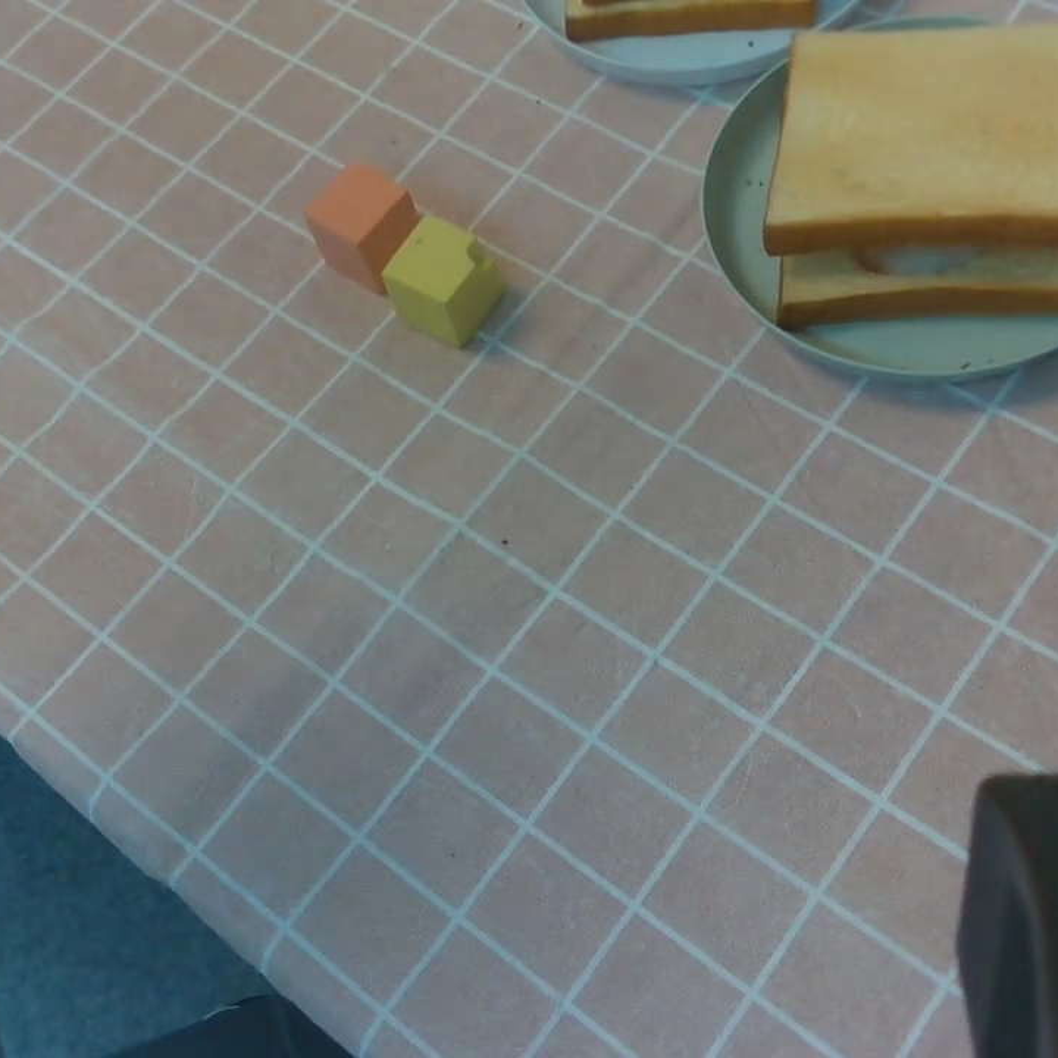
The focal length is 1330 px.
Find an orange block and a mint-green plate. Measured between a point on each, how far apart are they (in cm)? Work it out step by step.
Orange block: at (360, 215), depth ≈ 57.4 cm
Mint-green plate: at (948, 347), depth ≈ 54.6 cm
Difference across the image ≈ 25.2 cm
Depth difference = 57.4 − 54.6 = 2.8 cm
Distance = √(difference across the image² + depth difference²) = √(25.2² + 2.8²) = 25.4 cm
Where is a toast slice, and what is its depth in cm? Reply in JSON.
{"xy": [929, 159], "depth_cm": 53.2}
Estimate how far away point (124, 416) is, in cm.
60.2
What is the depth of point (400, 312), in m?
0.590
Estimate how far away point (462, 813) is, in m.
0.493
